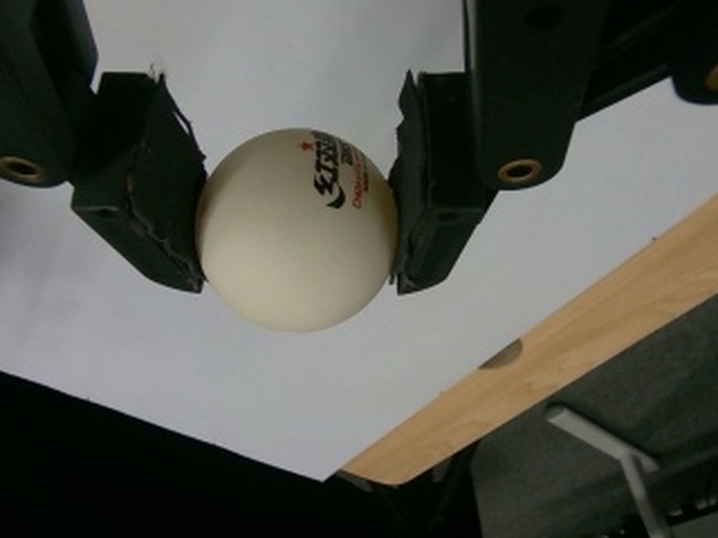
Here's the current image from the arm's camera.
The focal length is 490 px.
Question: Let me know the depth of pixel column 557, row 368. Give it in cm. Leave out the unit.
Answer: 42.1

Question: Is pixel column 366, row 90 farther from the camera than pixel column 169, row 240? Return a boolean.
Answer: True

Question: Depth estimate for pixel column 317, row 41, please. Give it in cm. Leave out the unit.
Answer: 23.3

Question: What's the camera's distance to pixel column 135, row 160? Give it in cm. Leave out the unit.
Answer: 7.1

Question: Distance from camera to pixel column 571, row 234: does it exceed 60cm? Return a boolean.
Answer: False

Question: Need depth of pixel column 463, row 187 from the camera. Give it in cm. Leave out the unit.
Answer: 7.4

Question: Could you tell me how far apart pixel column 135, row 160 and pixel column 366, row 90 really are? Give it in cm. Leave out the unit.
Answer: 19.5

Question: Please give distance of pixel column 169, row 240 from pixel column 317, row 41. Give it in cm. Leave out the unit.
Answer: 18.6

